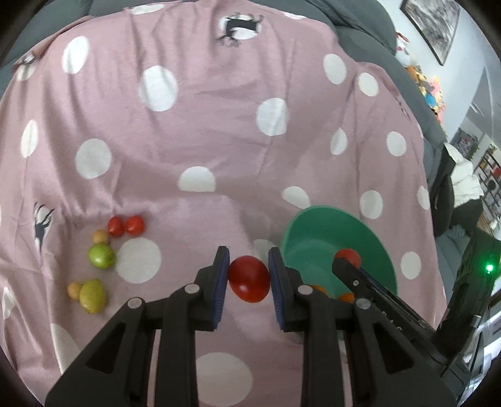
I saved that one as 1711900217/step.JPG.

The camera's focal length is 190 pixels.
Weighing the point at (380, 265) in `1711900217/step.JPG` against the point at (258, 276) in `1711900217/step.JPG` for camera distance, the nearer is the point at (258, 276) in `1711900217/step.JPG`.
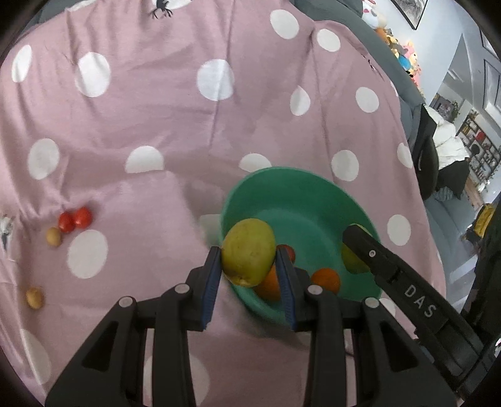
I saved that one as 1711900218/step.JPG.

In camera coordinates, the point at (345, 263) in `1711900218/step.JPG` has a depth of 14.2 cm.
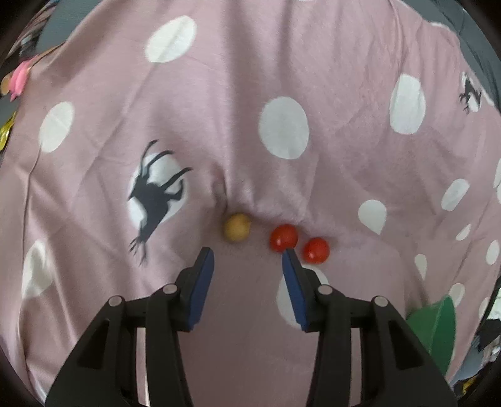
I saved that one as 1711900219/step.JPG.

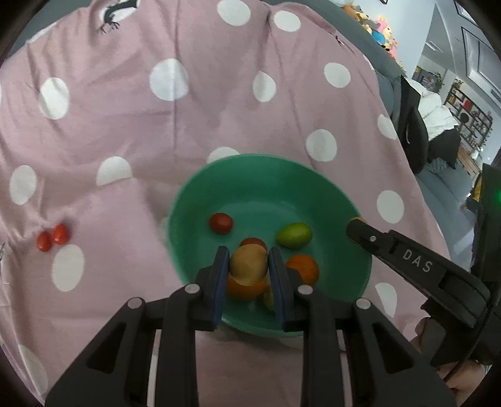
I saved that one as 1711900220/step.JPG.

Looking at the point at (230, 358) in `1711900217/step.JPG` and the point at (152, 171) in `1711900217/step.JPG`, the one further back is the point at (152, 171) in `1711900217/step.JPG`.
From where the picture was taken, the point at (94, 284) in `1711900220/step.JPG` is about 15.8 cm away.
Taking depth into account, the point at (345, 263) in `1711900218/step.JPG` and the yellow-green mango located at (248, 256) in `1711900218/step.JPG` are 9.1 cm apart.
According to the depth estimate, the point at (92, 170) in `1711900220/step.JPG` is 24.0 cm from the camera.
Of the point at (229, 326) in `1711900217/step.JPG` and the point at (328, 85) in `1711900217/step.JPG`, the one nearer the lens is the point at (229, 326) in `1711900217/step.JPG`.
